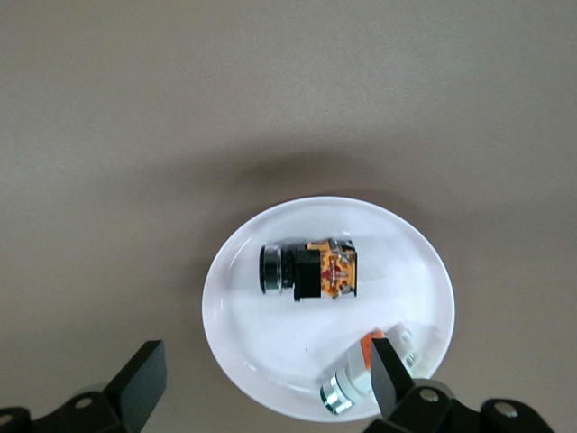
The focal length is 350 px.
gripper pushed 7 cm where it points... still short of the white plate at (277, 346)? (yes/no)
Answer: Yes.
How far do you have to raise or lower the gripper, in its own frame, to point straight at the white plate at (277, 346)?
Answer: 6.1 cm down.
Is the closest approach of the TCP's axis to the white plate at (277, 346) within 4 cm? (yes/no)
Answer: No.
